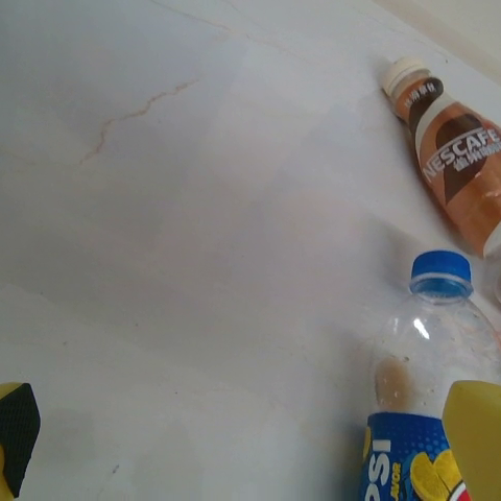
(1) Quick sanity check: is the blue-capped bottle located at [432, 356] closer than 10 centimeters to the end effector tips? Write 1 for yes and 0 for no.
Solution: 0
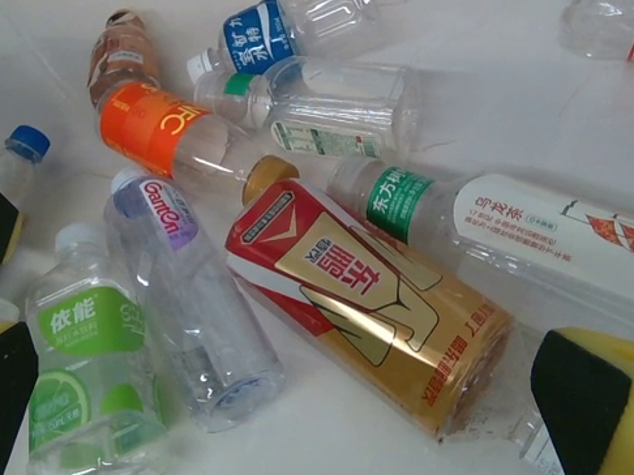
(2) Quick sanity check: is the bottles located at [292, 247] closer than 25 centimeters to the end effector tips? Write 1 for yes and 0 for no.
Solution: 1
